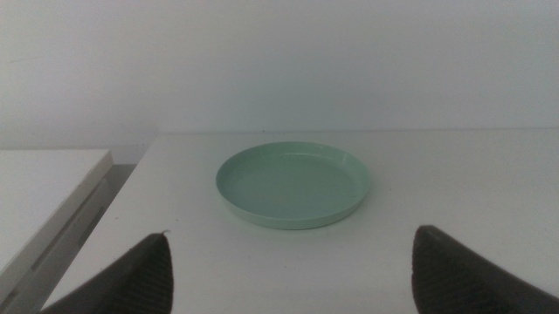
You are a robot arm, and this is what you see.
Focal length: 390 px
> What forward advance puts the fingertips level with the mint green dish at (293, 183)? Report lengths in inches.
13.3 inches
